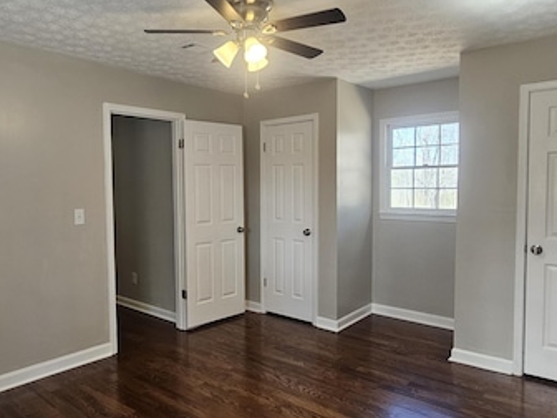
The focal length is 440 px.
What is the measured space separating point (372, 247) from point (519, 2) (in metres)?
2.83

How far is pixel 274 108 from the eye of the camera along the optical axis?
4589mm

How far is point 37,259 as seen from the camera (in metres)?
3.09

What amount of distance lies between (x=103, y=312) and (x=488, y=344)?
9.98 feet

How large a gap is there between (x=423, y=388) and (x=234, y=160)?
271cm

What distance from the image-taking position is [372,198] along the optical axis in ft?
15.9

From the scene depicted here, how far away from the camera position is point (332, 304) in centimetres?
433

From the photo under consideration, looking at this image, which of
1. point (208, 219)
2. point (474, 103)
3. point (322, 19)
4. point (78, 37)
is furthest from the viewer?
point (208, 219)

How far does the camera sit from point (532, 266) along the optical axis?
3322mm

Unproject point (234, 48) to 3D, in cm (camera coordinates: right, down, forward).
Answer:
(-24, -83, 224)

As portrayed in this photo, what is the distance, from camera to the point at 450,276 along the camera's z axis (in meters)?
4.46

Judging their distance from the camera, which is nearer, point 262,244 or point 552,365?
point 552,365

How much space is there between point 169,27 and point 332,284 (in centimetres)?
275

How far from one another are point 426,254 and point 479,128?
5.07 feet

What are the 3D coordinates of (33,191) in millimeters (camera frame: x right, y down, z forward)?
(-1806, -130, 3052)

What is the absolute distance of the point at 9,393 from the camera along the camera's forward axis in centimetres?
288

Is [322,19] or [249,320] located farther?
[249,320]

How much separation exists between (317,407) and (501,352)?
5.10 ft

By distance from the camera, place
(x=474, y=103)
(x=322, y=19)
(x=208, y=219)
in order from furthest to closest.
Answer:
(x=208, y=219) > (x=474, y=103) > (x=322, y=19)

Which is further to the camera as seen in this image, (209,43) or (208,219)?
(208,219)

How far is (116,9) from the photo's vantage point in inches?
92.8

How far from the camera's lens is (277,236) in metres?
4.67

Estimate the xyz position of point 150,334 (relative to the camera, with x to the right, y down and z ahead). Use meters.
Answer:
(-1.26, 1.20, 4.13)
